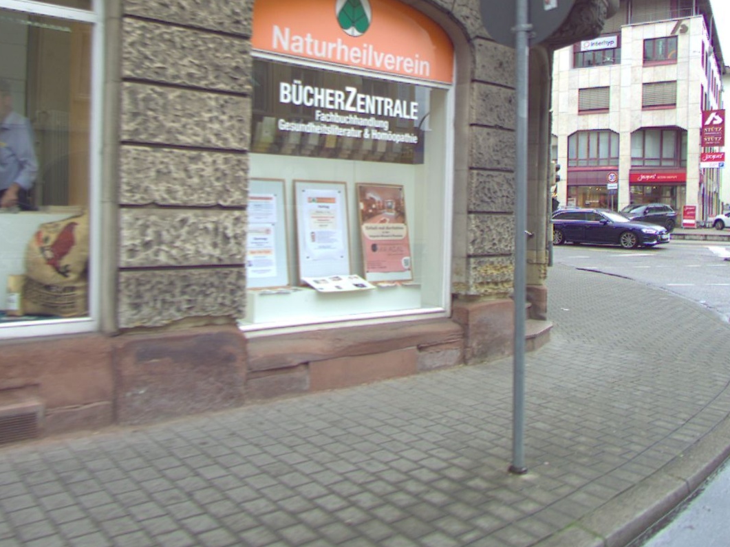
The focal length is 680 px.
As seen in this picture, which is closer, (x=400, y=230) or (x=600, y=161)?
(x=400, y=230)

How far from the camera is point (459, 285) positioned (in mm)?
6457

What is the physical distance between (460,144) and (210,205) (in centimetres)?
274

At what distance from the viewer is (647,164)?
5137 centimetres

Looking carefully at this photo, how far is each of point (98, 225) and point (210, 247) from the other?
2.46ft

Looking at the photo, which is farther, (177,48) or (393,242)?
(393,242)

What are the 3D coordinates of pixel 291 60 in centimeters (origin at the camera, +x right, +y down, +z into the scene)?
(-57, -160, 519)

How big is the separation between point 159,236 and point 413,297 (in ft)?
9.00

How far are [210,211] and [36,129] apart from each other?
5.35ft

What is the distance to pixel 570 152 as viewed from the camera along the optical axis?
5272cm

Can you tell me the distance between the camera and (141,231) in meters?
4.19

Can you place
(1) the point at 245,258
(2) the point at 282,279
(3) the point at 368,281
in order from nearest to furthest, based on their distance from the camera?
(1) the point at 245,258, (2) the point at 282,279, (3) the point at 368,281

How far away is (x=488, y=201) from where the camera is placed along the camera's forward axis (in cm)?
638

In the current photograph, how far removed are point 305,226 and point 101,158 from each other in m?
2.05

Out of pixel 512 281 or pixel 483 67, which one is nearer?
pixel 483 67

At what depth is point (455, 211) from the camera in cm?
647

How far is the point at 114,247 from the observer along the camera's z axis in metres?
4.16

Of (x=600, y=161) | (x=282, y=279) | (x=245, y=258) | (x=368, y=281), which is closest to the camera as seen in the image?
(x=245, y=258)

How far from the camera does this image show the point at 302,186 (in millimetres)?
5823

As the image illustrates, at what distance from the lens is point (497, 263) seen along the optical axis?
259 inches

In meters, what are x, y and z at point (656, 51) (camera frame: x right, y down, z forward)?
(20.29, -15.04, 49.45)

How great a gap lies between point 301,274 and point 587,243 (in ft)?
75.1

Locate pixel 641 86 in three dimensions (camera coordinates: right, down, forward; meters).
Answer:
(19.42, -12.79, 49.99)
